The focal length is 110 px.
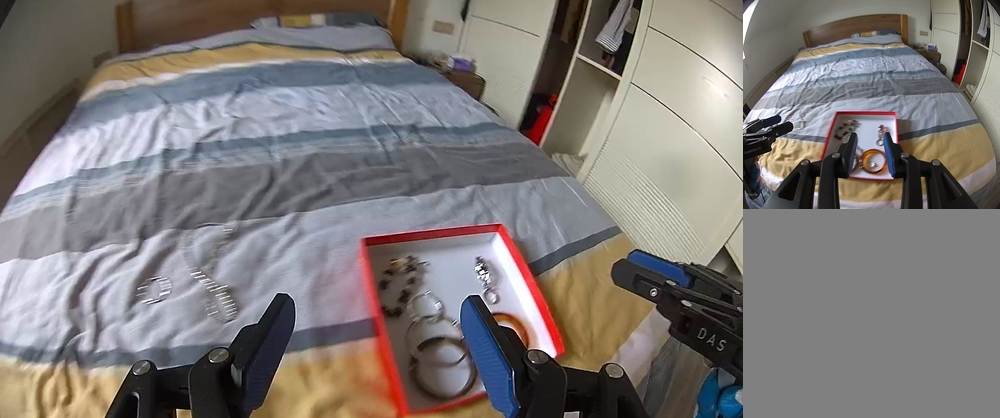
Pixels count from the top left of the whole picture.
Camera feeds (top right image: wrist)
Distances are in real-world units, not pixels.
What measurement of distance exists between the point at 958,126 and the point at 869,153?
0.331m

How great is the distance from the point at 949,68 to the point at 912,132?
1453 mm

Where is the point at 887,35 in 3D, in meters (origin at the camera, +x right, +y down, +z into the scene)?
(0.242, -1.017, 1.296)

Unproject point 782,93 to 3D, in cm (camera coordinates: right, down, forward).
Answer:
(-68.0, -9.1, 59.5)

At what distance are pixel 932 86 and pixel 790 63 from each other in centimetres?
247.1

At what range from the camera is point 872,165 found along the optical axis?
25.3 centimetres

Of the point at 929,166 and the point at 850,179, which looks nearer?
the point at 929,166

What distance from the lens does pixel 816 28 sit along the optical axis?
1.313 m

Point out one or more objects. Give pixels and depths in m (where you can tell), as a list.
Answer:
- bedside table (930, 53): 1.324 m
- amber bangle (874, 161)
- red box (832, 129): 0.322 m
- silver watch (881, 131): 0.321 m
- silver chain necklace (801, 124)

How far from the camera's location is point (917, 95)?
0.432 meters

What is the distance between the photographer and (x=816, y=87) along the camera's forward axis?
0.581 meters

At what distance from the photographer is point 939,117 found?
0.327m

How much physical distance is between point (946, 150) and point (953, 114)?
168 millimetres

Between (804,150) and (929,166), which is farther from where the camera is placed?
(804,150)

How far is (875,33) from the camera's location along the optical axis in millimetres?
1378

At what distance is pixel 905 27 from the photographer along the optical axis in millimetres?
1320

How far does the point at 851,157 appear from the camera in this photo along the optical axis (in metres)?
0.078
